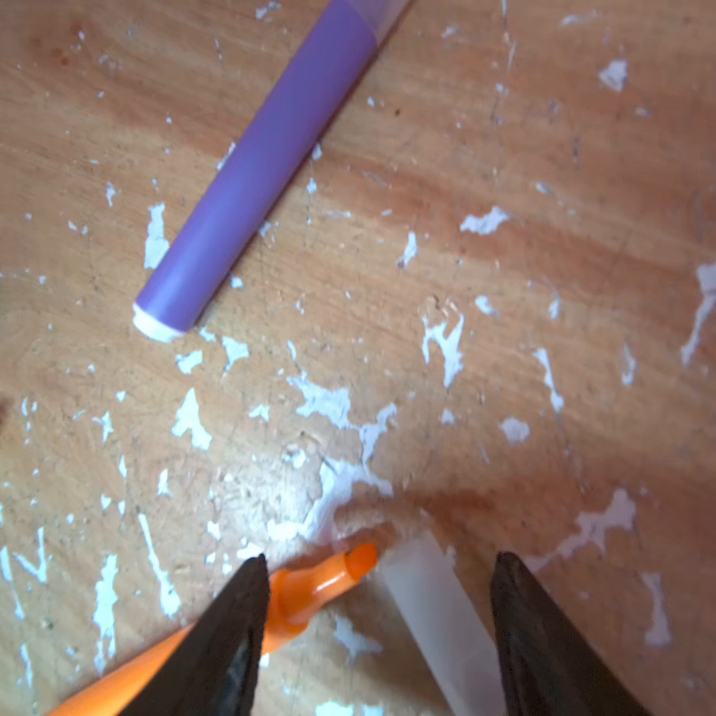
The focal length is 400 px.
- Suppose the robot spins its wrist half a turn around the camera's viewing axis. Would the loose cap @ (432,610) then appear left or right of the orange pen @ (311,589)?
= left
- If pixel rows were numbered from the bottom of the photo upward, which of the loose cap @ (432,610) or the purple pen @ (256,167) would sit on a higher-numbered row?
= the purple pen
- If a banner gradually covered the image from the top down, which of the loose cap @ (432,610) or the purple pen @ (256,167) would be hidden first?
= the purple pen
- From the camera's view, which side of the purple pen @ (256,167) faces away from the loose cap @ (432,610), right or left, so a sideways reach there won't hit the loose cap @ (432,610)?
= left
